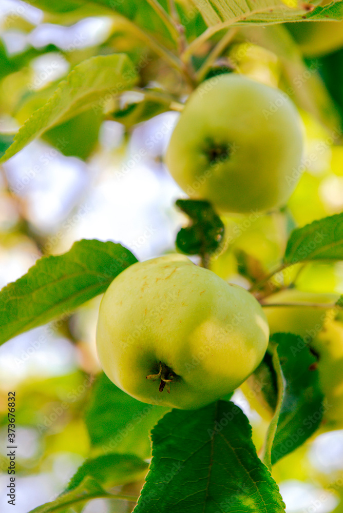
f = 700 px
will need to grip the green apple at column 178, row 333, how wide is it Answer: 62mm
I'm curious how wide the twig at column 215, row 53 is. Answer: 4mm
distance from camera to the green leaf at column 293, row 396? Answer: 313mm
